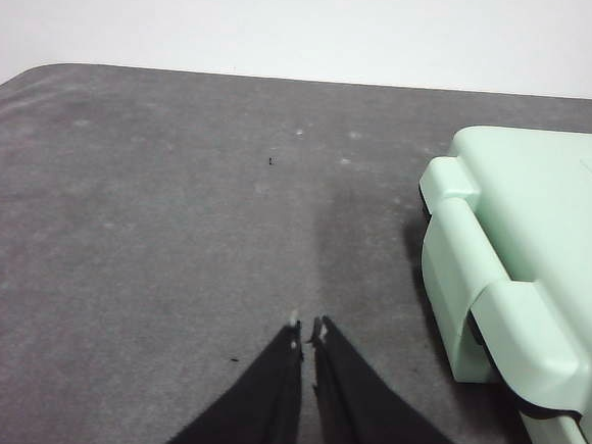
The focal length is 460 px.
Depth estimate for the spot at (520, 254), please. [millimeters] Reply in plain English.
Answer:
The spot at (520, 254) lies at roughly 217 millimeters from the camera.
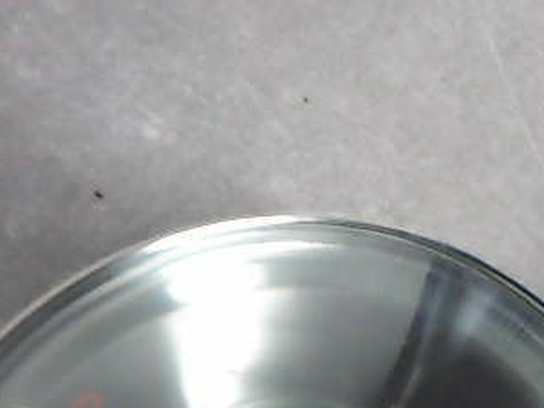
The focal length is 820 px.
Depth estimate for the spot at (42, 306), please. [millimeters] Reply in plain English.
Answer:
The spot at (42, 306) lies at roughly 178 millimeters from the camera.
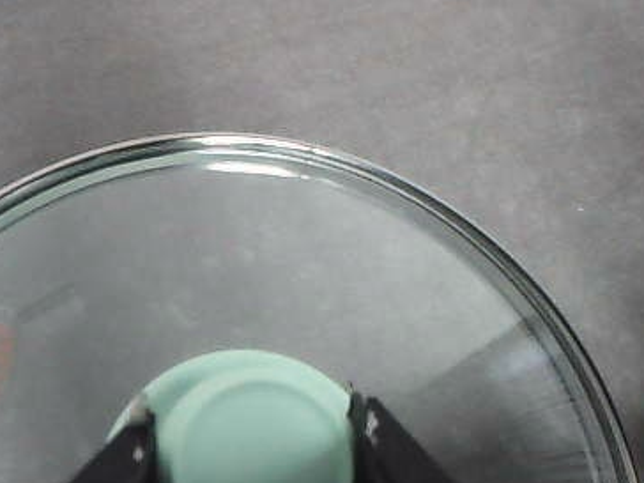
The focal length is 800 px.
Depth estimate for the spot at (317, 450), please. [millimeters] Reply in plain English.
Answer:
The spot at (317, 450) lies at roughly 107 millimeters from the camera.
